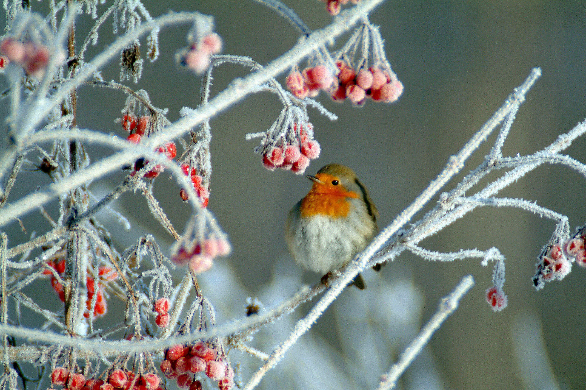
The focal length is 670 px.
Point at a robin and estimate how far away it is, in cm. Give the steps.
Location: (332, 222)
Edges: (321, 280), (345, 167)
Span in the image = sqrt((345 - 321)^2 + (280 - 167)^2) = 116 px
Physical span ≈ 10.0 cm
Distance = focal length * physical span / span in the image = 670 * 10.0 / 116 = 57.8 cm
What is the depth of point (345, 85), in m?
0.329
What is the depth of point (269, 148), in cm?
35.5
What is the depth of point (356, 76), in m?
0.326
